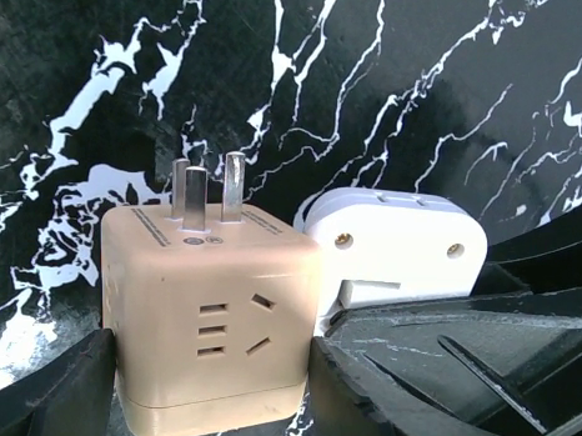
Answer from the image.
1. To crop the white adapter seen at <396, 247> out of this picture while leaving the tan adapter seen at <212, 285> in, which edge, left or right, should the crop come from?
Right.
2. Looking from the camera, on which side of the tan adapter seen at <212, 285> would you find the white adapter seen at <396, 247>, left or right?
Right.
